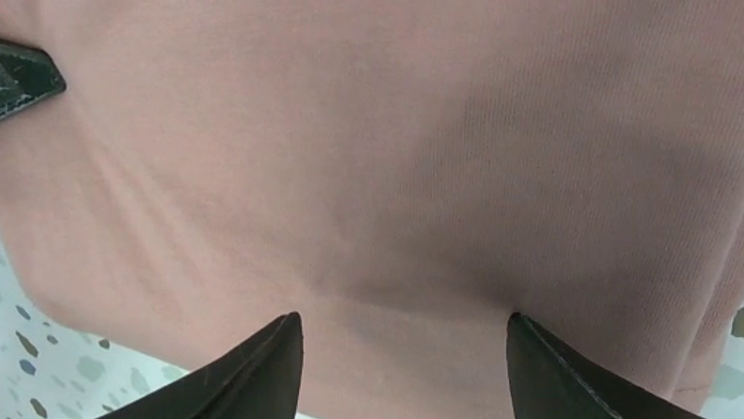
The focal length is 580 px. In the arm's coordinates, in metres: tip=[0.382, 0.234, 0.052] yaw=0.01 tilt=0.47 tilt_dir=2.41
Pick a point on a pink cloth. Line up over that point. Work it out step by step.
Pink cloth: pixel (404, 121)
Going straight down, the gripper lands at: (423, 291)
Error right in the image ≈ -0.006 m
Error up in the image ≈ 0.048 m
Image right, in the arm's axes = (cos(yaw), sin(yaw)) = (cos(0.01), sin(0.01)) = (1.000, 0.010)
Image up, in the arm's axes = (-sin(yaw), cos(yaw)) = (-0.010, 1.000)
Move = error right × image right + error up × image up = -0.006 × (1.000, 0.010) + 0.048 × (-0.010, 1.000) = (-0.006, 0.048) m
Target = tip + move = (0.382, 0.234) + (-0.006, 0.048) = (0.376, 0.282) m
Length of the move = √((-0.006)² + 0.048²) = 0.048 m
Already lined up (within 0.02 m)? 0.048 ≥ 0.02, so no
